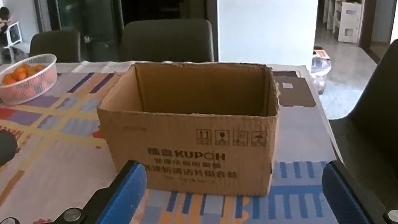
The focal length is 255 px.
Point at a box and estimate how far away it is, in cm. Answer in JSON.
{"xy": [189, 137], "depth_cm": 29.6}
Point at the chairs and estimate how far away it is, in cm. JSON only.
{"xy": [167, 39], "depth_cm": 90.5}
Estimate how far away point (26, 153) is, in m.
0.398
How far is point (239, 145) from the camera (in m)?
0.298
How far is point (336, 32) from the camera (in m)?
3.564
